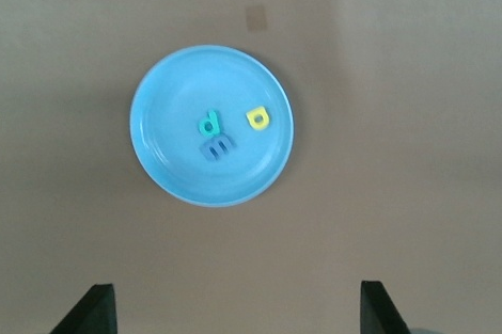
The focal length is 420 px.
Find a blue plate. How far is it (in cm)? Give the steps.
Location: (212, 118)
Edges: (153, 67), (270, 184)
Span in pixels = √((270 - 153)² + (184 - 67)²) = 165 px
Actual span ≈ 19.9 cm
Depth = focal length · actual span / span in pixels = 420 · 19.9 / 165 = 50.7 cm
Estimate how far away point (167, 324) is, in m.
0.592
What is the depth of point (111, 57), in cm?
51.0
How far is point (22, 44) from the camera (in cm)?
51.0
